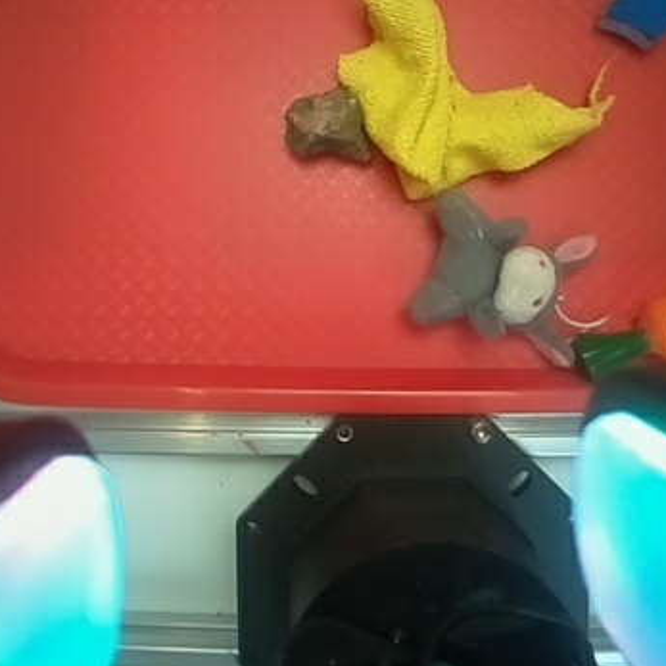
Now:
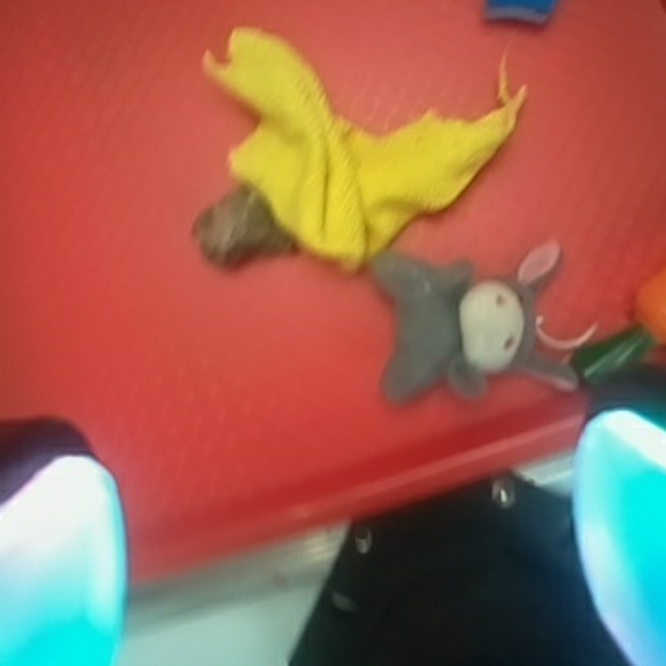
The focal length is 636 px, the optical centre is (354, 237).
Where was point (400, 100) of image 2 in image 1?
[502, 69]
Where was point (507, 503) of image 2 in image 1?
[482, 443]
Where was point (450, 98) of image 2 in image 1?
[546, 82]
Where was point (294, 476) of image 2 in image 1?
[294, 364]
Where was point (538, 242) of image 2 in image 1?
[580, 232]
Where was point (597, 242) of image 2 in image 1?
[628, 251]
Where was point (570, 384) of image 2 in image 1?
[567, 361]
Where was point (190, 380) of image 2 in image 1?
[229, 248]
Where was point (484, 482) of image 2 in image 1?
[464, 417]
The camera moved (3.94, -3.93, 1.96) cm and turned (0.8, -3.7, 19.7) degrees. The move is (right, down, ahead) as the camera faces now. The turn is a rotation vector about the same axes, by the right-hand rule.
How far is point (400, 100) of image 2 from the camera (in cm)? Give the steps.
In image 1: (502, 69)
Lens distortion: small
With the camera's turn undone = (502, 69) rotated by (-0.8, 3.7, -19.7) degrees = (479, 29)
Shift in x = 479 − 400 = 79 px
Pixels from centre = 479 − 354 = 125 px
Depth = (focal length × move right − pixels from centre × move ahead) / shift = (636 × 3.94 − 125 × 1.96) / 79 = (2505.84 − 245) / 79 = 2260.84 / 79 = 28.6 cm
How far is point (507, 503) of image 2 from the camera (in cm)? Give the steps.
In image 1: (482, 443)
Lens distortion: small
With the camera's turn undone = (482, 443) rotated by (-0.8, 3.7, -19.7) degrees = (591, 393)
Shift in y = 393 − 503 = -110 px
Pixels from centre = 393 − 237 = 156 px
Depth = (focal length × move down − pixels from centre × move ahead) / shift = (636 × (-3.93) − 156 × 1.96) / (-110) = (-2499.48 − 305.76) / (-110) = -2805.24 / (-110) = 25.5 cm
